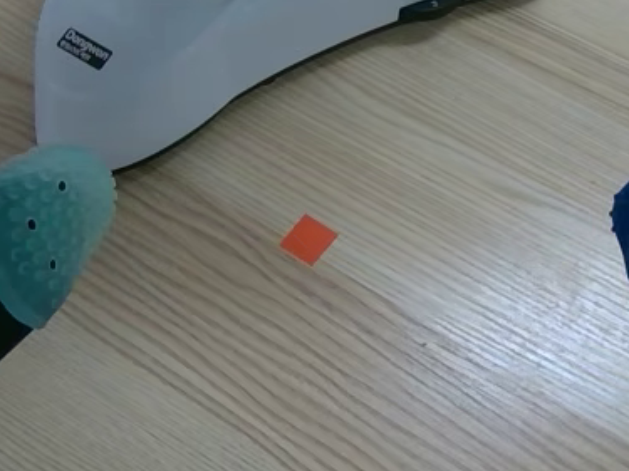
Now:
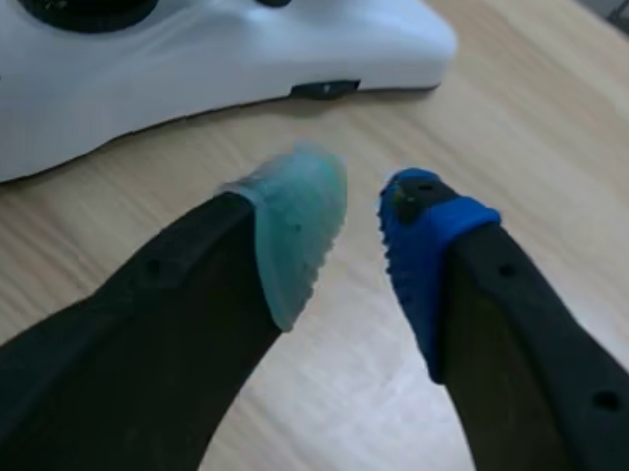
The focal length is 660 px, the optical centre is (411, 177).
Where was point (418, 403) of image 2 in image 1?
[613, 313]
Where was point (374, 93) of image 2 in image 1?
[482, 1]
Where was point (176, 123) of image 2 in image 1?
[288, 74]
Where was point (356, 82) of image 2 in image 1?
out of view
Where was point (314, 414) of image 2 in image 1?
[507, 343]
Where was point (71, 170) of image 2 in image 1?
[196, 141]
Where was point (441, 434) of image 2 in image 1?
out of view
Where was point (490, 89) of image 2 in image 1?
out of view
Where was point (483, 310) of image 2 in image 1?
on the gripper
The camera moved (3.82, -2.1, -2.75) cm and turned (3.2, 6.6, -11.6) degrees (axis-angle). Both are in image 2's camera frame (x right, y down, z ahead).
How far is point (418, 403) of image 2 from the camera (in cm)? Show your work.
Same point in image 1: (613, 313)
Lens distortion: small
With the camera's turn undone = (613, 313) rotated by (-3.2, -6.6, 11.6) degrees = (501, 378)
Parallax in x = 501 − 418 = 83 px
Pixels from centre = 501 − 411 = 90 px
Depth = (focal length × move right − pixels from centre × move ahead) ÷ parallax = (660 × 3.82 − 90 × (-2.75)) ÷ 83 = (2521.2 − (-247.5)) ÷ 83 = 2768.7 ÷ 83 = 33.4 cm
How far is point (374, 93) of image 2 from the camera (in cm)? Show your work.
Same point in image 1: (482, 1)
Lens distortion: small
With the camera's turn undone = (482, 1) rotated by (-3.2, -6.6, 11.6) degrees = (435, 51)
Parallax in x = 435 − 374 = 61 px
Pixels from centre = 435 − 411 = 24 px
Depth = (focal length × move right − pixels from centre × move ahead) ÷ parallax = (660 × 3.82 − 24 × (-2.75)) ÷ 61 = (2521.2 − (-66)) ÷ 61 = 2587.2 ÷ 61 = 42.4 cm
